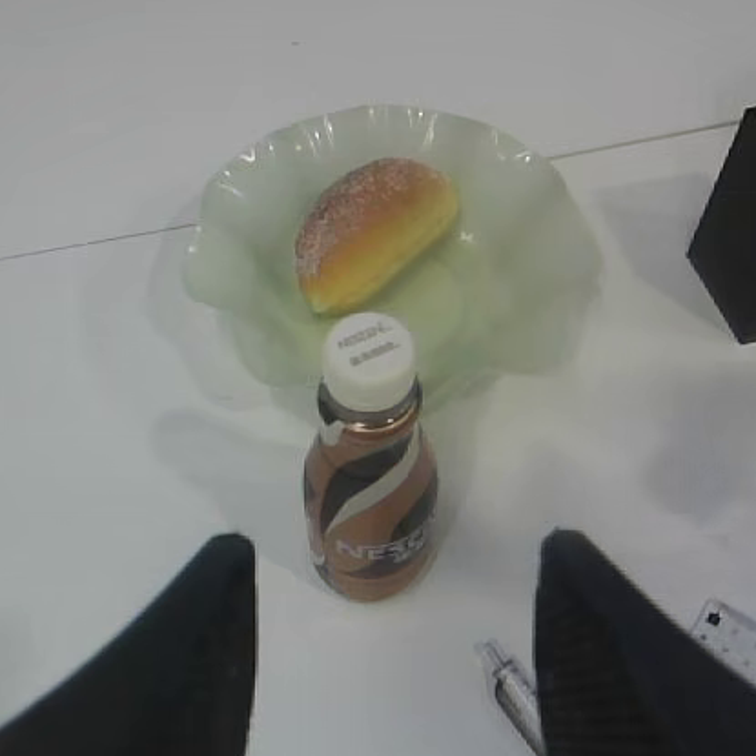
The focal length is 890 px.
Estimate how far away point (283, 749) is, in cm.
37.9
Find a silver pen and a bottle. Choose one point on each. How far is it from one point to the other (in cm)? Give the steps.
Silver pen: pixel (510, 685), depth ≈ 38.7 cm
Bottle: pixel (368, 480), depth ≈ 33.3 cm
Difference in the image plane ≈ 11.3 cm
Depth difference = 38.7 − 33.3 = 5.4 cm
Total distance = √(difference in the image plane² + depth difference²) = √(11.3² + 5.4²) = 12.5 cm
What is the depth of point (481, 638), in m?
0.407
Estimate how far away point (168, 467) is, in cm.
45.8
